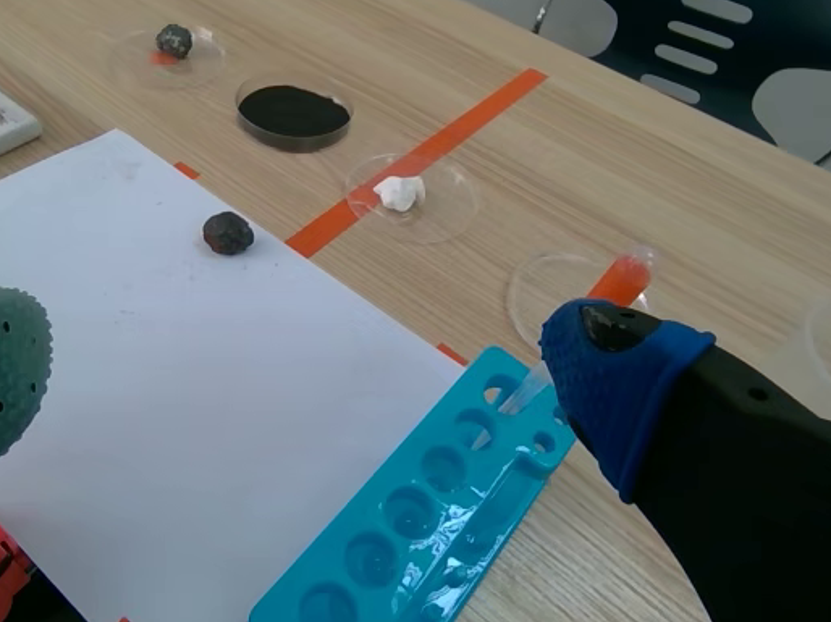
the dark lumpy mineral at (x=227, y=231) real width: 0.03 meters
the dark lumpy mineral at (x=227, y=231) or the white paper at (x=230, y=396) in front: The white paper
